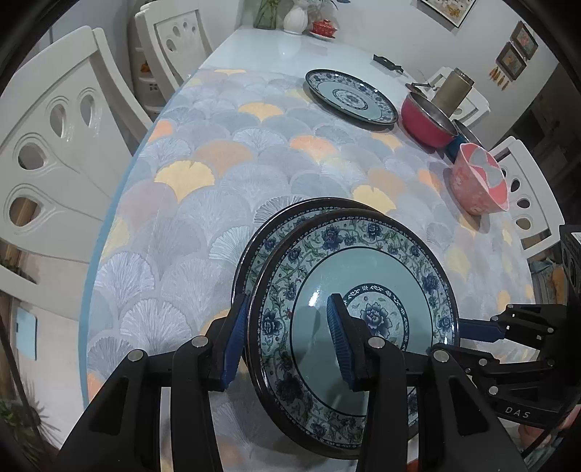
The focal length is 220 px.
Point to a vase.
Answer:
[296, 20]

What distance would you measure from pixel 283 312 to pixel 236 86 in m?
0.321

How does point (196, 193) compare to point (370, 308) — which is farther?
point (196, 193)

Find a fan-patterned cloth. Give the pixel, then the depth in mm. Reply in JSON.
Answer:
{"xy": [225, 174], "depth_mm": 193}

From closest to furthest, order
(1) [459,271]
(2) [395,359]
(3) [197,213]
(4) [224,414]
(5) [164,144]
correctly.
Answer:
(2) [395,359]
(4) [224,414]
(3) [197,213]
(5) [164,144]
(1) [459,271]

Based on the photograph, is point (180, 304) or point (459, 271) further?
point (459, 271)

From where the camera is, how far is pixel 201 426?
0.129ft

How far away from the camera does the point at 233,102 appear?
0.247 m

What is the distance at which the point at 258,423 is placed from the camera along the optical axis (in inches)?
4.49

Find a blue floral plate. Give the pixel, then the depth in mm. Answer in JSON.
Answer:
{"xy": [363, 290], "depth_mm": 147}

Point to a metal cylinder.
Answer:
[452, 90]

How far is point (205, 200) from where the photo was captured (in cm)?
17.8

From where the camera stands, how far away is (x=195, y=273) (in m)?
0.151

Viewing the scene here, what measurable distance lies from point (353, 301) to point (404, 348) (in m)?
0.058

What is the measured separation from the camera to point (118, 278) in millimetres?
131

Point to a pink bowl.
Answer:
(477,181)

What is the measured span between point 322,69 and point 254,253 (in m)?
0.391

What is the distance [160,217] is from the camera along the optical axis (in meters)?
0.161

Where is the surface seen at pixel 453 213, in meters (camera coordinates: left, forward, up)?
(-0.242, 0.260, 0.043)

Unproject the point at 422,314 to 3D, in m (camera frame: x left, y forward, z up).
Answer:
(-0.108, 0.150, -0.058)

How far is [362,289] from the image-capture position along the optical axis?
14.8 centimetres

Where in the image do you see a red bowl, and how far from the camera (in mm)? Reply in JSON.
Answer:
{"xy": [427, 121], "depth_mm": 270}

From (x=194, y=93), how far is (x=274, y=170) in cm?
18.6
